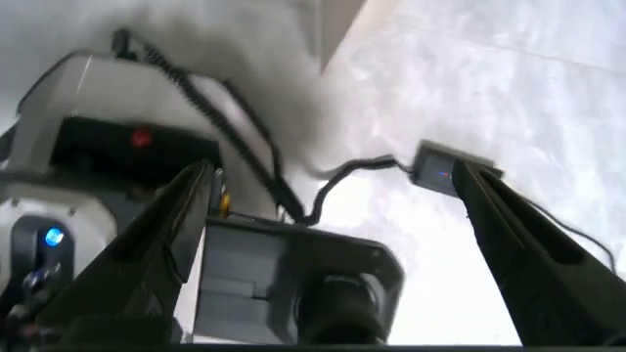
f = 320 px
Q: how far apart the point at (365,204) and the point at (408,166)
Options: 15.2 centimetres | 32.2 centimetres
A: 15.2 centimetres
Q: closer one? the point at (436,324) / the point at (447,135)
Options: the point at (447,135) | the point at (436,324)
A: the point at (447,135)
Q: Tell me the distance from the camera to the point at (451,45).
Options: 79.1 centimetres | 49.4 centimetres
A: 79.1 centimetres
